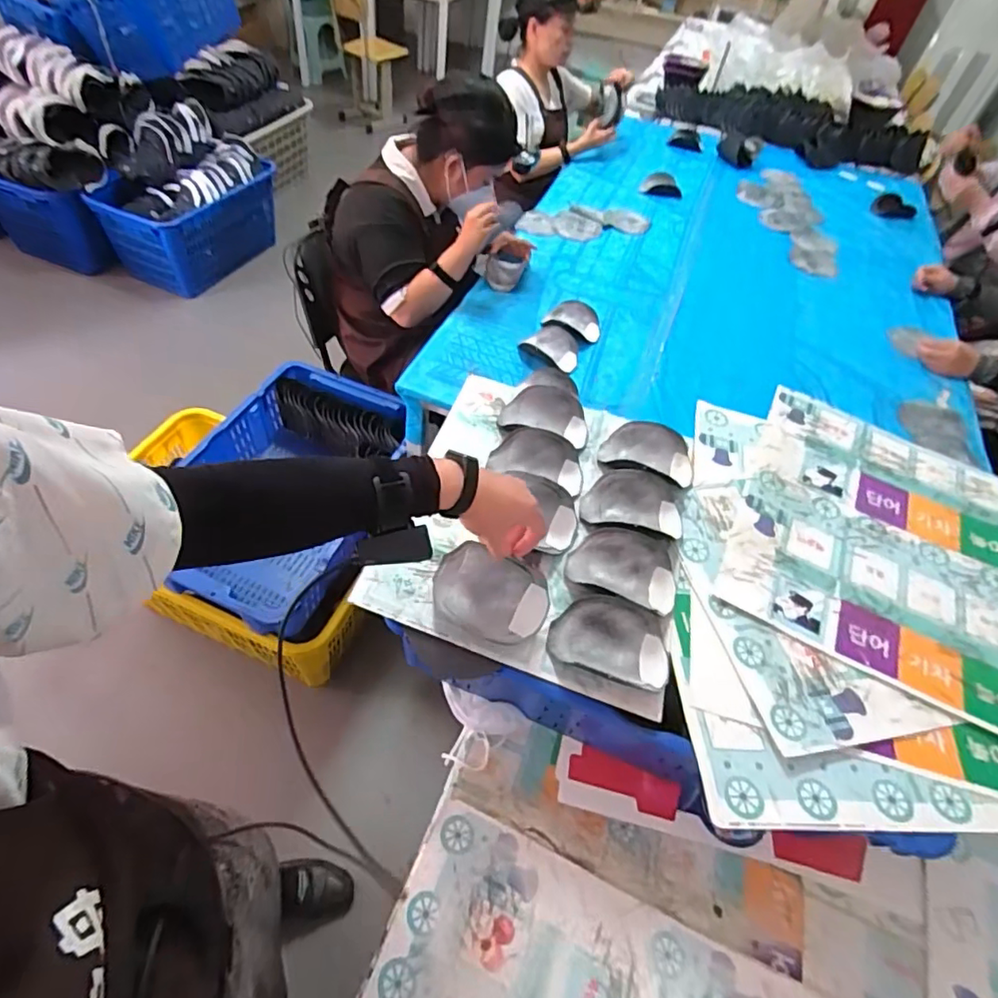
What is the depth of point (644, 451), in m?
0.875
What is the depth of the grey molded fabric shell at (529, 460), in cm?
86.8
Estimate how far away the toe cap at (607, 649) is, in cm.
68.9
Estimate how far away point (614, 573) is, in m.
0.727
